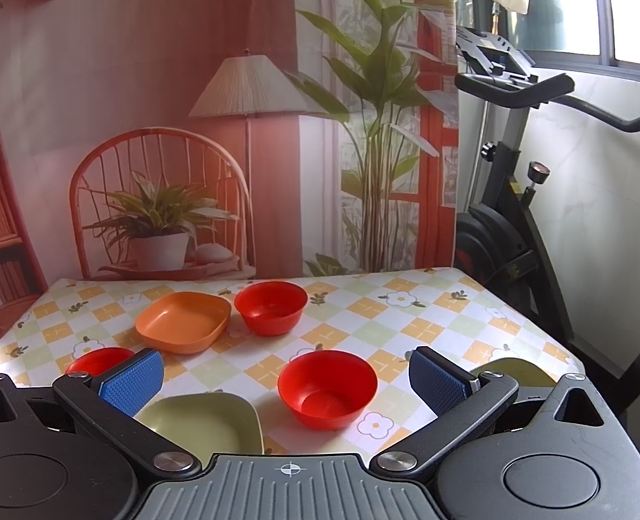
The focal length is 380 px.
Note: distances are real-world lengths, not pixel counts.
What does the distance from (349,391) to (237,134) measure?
1.800 ft

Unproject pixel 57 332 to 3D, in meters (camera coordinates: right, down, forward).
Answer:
(-0.477, 0.134, 0.567)

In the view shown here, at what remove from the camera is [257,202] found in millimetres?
828

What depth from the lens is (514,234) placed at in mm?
851

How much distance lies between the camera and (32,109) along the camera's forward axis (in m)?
0.576

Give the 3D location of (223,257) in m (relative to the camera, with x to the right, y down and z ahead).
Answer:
(-0.226, -0.005, 0.873)

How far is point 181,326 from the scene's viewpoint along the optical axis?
60.7cm

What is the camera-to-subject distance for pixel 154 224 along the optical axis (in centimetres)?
79.6

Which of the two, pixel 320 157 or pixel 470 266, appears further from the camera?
pixel 470 266

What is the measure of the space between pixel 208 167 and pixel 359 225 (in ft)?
1.222

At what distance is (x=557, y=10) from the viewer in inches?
37.18

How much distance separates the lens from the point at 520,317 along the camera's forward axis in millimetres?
652

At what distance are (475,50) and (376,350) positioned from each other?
0.748 m

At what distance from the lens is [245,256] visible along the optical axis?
2.904 ft

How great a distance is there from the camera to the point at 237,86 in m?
0.693

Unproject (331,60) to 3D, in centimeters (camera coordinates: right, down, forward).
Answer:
(3.1, -41.9, 72.2)

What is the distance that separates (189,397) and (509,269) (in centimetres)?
76.1

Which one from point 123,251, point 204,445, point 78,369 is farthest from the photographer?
point 123,251

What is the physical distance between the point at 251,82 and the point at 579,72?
91.9 centimetres

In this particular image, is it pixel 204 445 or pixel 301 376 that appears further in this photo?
pixel 301 376

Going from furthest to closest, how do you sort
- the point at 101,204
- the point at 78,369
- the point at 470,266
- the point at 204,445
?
the point at 470,266 > the point at 101,204 > the point at 78,369 > the point at 204,445

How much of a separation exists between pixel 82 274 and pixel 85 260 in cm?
4.4

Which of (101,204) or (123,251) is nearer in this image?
(101,204)
